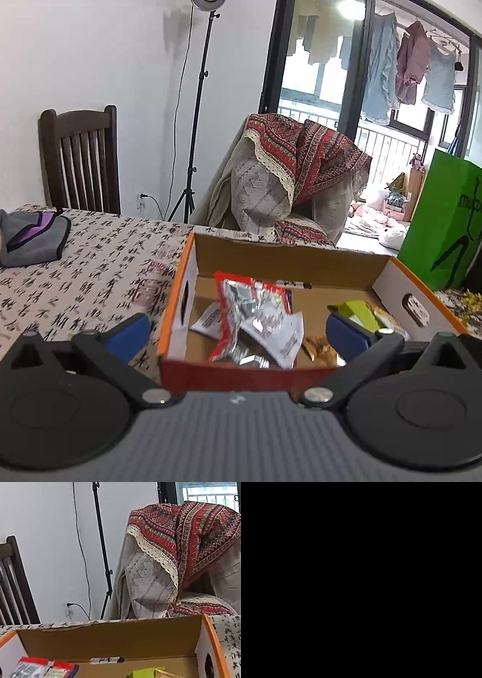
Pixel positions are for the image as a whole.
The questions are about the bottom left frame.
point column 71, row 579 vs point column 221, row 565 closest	Point column 221, row 565
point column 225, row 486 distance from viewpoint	108.6 in
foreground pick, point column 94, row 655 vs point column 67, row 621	Point column 94, row 655
